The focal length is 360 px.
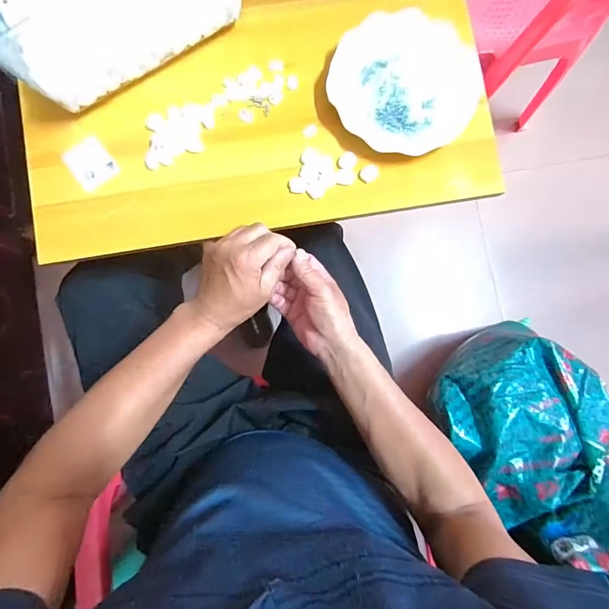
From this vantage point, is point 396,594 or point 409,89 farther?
point 409,89

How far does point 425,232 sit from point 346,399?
90.3cm

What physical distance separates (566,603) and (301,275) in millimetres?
338

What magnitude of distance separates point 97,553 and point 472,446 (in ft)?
2.01

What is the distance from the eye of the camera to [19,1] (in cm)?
44.7

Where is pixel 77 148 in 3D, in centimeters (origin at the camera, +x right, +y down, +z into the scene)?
(-28.6, -19.6, 44.7)

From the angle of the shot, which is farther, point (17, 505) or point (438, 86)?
point (438, 86)

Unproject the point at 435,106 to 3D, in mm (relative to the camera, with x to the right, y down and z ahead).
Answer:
(168, -254, 457)

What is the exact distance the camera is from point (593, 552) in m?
0.62

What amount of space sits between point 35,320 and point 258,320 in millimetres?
539

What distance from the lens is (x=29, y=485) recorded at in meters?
0.29

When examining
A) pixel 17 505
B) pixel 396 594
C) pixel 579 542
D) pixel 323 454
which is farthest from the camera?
pixel 579 542

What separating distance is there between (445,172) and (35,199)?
51.3 cm

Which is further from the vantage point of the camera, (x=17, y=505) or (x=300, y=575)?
(x=17, y=505)

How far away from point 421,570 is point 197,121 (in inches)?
20.29

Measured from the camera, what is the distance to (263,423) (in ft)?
1.58

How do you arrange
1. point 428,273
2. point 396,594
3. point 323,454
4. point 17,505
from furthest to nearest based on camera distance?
point 428,273
point 323,454
point 17,505
point 396,594

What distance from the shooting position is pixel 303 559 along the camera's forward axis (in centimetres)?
26.2

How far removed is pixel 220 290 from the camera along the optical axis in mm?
366

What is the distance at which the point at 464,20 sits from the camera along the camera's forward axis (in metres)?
0.47

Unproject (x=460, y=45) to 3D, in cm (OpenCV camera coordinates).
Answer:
(20.4, -33.8, 46.5)

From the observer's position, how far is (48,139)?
444 mm

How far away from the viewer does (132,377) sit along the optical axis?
0.35 m
